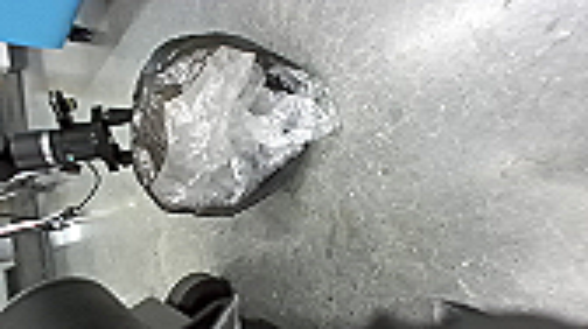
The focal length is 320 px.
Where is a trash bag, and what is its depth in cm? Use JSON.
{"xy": [232, 110], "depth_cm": 39.9}
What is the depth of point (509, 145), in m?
0.337
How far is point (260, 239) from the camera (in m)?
0.620
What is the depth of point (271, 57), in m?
0.451
